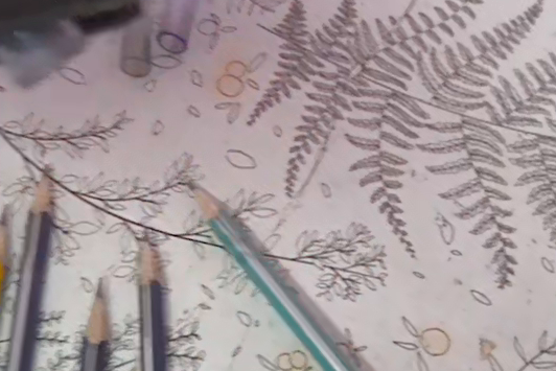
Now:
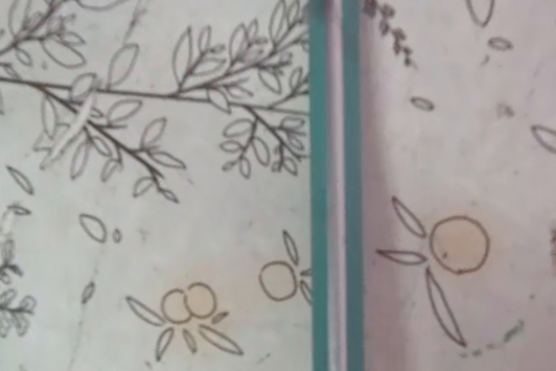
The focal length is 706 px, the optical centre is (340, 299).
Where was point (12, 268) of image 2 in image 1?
[195, 335]
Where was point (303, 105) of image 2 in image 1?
[361, 269]
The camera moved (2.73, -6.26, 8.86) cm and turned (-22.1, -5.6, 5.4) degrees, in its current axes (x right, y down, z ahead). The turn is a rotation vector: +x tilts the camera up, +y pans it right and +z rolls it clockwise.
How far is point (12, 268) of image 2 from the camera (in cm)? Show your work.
In image 1: (195, 335)
Lens distortion: small
With the camera's turn undone = (195, 335) rotated by (22.1, 5.6, -5.4) degrees = (252, 66)
Disparity in x = 252 − 12 = 240 px
Pixels from centre = 252 − 340 = -88 px
Depth = (focal length × move right − pixels from centre × move ahead) / disparity = (706 × 2.73 − (-88) × 8.86) / 240 = (1927.38 − (-779.68)) / 240 = 2707.06 / 240 = 11.3 cm
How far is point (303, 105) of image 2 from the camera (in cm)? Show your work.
In image 1: (361, 269)
Lens distortion: small, but non-square pixels can throw off triangulation
Depth ≈ 10.6 cm
